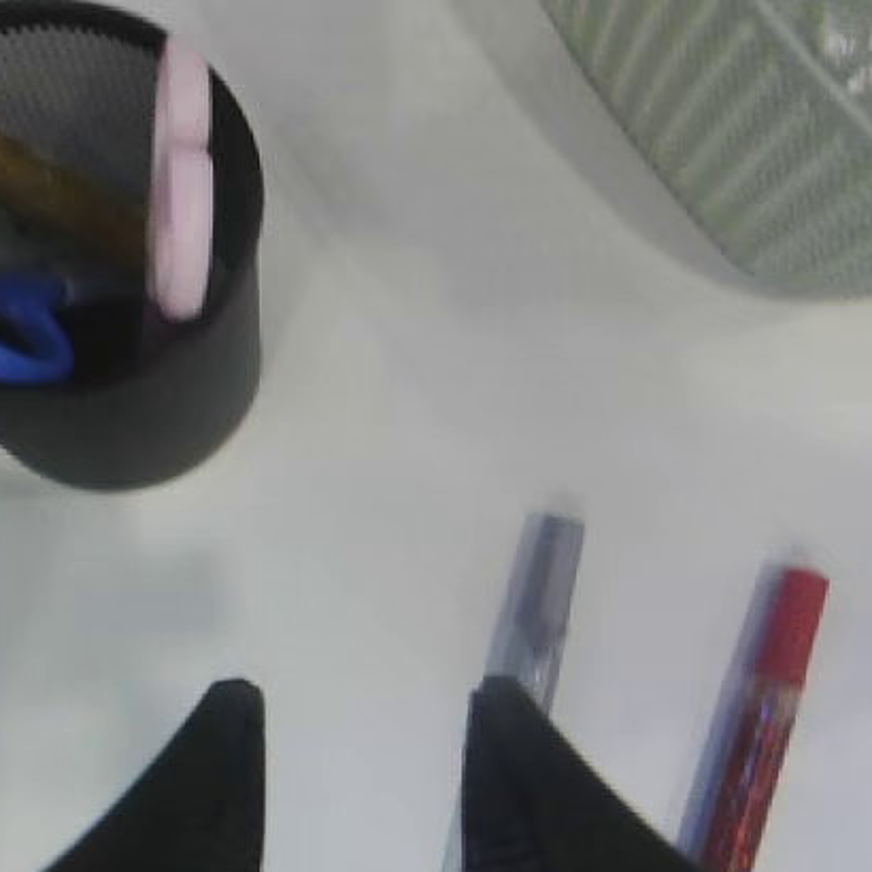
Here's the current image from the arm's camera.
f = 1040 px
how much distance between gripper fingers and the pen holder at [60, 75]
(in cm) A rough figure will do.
15cm
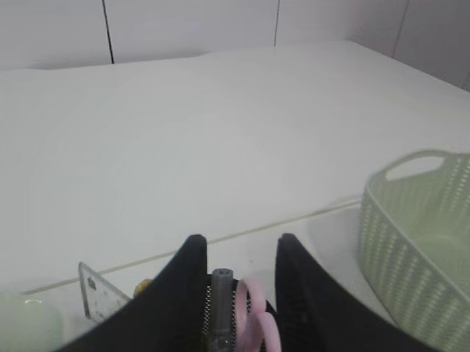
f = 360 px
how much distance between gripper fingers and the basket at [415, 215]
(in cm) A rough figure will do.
30cm
